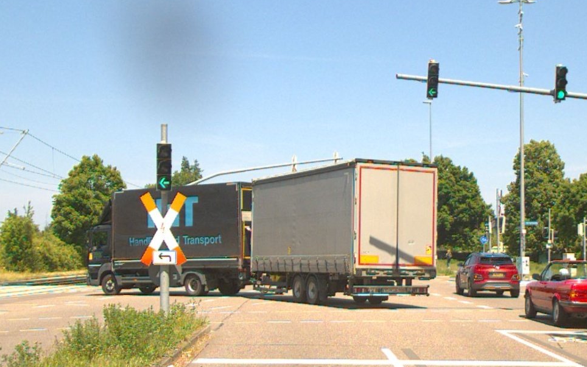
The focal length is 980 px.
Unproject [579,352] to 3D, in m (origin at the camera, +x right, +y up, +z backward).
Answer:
(4.40, -2.47, -14.78)

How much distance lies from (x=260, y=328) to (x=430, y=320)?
174 inches

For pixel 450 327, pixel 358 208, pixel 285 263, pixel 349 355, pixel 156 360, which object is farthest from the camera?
pixel 285 263

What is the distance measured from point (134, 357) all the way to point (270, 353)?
2694 mm

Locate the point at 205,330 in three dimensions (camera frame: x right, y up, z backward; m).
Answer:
(-1.52, -2.42, -16.95)

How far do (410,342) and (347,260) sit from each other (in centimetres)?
971

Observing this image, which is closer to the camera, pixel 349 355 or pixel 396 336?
pixel 349 355

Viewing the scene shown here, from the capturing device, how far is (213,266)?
112 ft

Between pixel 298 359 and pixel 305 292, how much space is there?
15.3 meters

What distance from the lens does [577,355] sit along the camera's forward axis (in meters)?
14.4

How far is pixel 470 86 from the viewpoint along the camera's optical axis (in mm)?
24531

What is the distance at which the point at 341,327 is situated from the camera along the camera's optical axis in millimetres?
19217

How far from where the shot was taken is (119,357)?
39.1 feet

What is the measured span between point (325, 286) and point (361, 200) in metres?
3.45

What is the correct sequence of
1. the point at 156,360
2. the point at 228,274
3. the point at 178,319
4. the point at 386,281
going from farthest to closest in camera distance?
the point at 228,274, the point at 386,281, the point at 178,319, the point at 156,360

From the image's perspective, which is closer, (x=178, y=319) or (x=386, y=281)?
(x=178, y=319)

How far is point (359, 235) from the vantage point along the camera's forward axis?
83.4ft

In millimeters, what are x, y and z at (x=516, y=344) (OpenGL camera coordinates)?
(3696, -2532, -15985)

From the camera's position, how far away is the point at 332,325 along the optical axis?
19.7 m

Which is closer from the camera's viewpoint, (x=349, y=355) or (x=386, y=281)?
(x=349, y=355)

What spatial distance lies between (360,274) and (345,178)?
8.33 ft

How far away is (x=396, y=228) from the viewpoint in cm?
2584

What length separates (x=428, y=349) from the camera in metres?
15.0
